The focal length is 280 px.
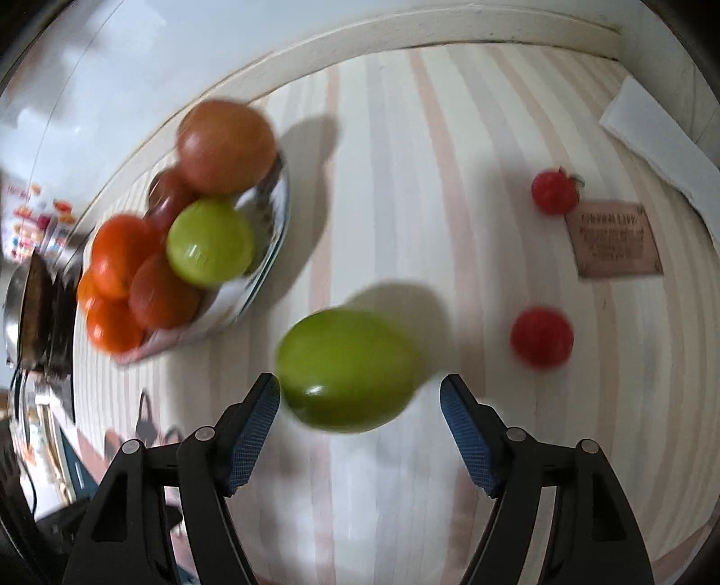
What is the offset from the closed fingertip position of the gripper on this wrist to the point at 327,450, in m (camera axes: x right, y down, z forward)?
(-0.019, 0.045, 0.013)

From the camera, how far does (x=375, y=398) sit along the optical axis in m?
0.103

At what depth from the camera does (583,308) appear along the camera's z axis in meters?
0.110

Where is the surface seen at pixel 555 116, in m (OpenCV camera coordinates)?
(0.144, -0.139, 0.129)

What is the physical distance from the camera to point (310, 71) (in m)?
0.217

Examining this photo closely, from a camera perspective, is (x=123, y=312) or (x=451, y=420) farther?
(x=123, y=312)

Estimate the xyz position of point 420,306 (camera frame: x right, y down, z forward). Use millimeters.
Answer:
(31, 0, 141)

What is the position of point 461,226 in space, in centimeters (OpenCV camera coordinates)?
(5.6, -4.3, 14.1)

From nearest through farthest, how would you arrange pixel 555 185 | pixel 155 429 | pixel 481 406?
pixel 481 406
pixel 555 185
pixel 155 429

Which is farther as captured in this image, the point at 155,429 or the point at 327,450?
the point at 155,429

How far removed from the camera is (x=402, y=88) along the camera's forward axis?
0.175m

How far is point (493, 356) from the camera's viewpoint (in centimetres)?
12.3

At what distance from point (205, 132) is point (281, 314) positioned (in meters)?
0.120

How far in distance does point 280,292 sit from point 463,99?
19.5 cm

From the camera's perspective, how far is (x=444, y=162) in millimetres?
151

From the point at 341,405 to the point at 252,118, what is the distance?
0.154 meters

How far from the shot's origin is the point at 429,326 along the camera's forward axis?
13.7 cm

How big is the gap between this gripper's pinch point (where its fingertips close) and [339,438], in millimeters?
40

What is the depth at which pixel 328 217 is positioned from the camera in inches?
6.71

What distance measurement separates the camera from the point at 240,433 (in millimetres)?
72

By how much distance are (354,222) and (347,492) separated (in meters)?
0.159

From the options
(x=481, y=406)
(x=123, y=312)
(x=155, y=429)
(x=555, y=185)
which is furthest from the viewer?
(x=155, y=429)

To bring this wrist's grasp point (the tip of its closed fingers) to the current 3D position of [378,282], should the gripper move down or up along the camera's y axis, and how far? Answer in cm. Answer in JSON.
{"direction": "up", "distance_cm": 4.9}

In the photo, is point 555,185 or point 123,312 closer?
point 555,185

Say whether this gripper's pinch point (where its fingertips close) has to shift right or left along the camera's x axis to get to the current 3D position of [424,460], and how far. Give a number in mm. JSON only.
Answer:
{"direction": "right", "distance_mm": 32}

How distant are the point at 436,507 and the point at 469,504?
1.7cm

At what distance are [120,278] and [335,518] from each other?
23.7 cm
